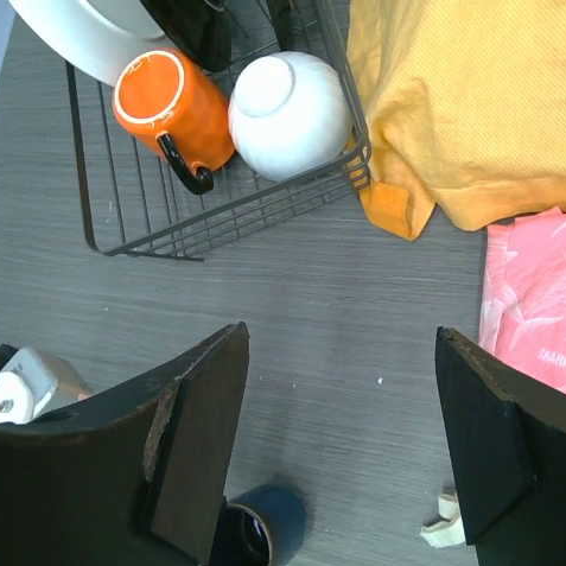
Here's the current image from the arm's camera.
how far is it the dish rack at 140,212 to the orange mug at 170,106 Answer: 16.7 cm
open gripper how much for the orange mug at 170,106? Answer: 8.0 cm
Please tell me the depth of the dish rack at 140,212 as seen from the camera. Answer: 51.3 cm
